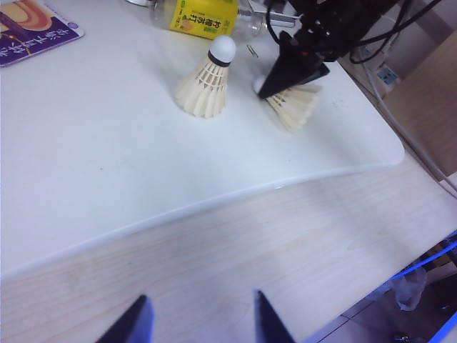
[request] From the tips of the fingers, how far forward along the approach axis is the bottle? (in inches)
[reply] 16.2in
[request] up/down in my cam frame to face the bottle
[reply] up
